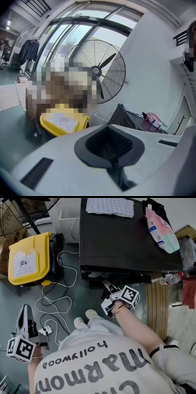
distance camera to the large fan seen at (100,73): 0.651 m
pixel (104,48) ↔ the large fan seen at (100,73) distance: 0.297 m
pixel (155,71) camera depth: 0.742 m
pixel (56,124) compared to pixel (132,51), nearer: pixel (56,124)
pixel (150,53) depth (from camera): 0.685 m
